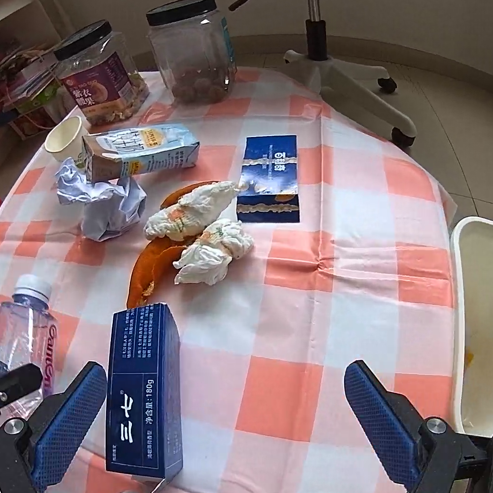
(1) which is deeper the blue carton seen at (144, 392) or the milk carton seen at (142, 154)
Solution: the milk carton
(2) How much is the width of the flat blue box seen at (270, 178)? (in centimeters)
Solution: 5.3 cm
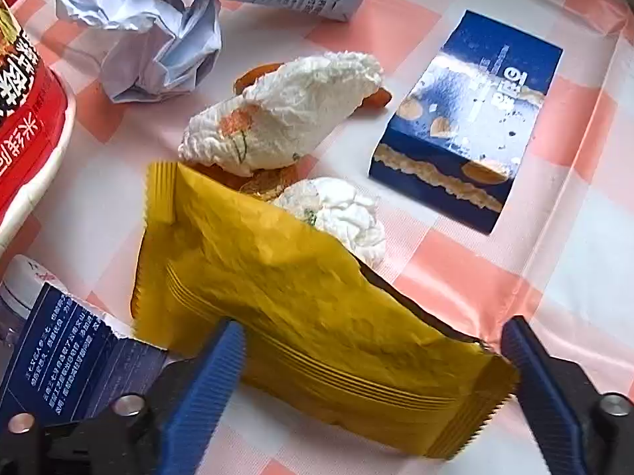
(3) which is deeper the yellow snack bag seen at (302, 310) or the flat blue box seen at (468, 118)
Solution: the flat blue box
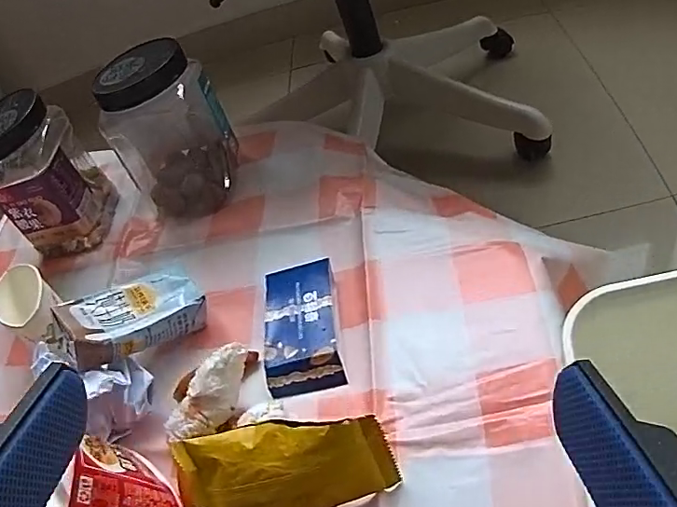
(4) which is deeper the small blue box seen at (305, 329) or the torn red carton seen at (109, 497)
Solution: the small blue box
